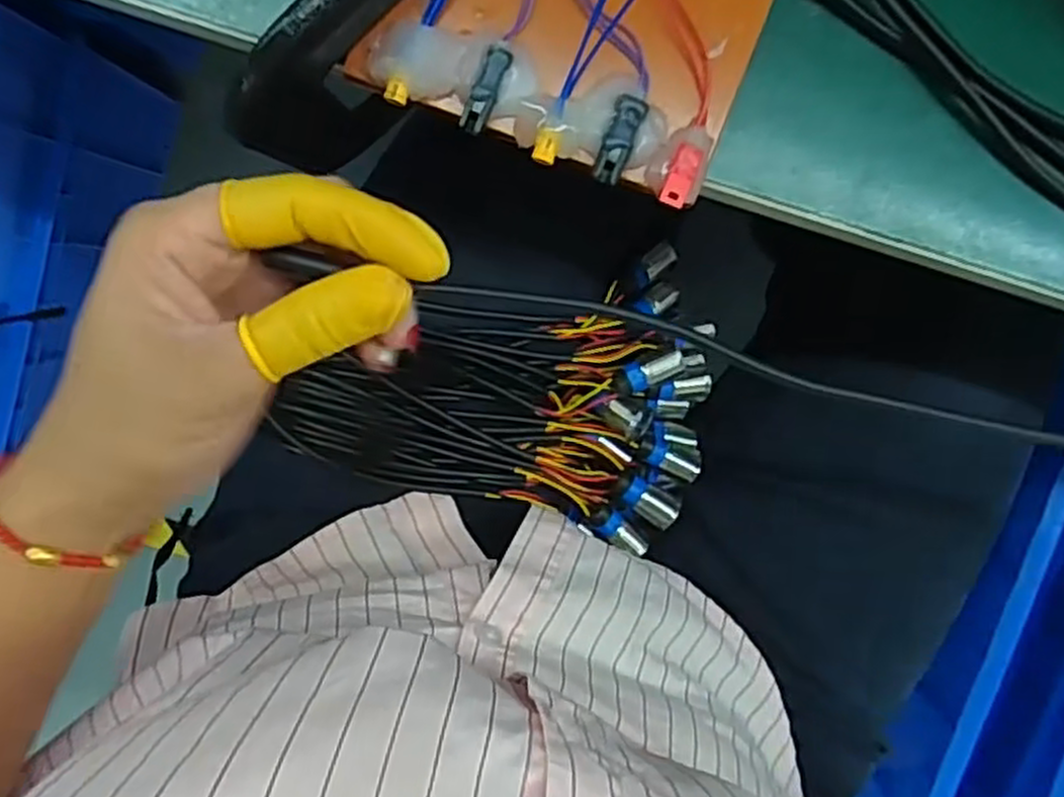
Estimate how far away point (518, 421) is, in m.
0.389
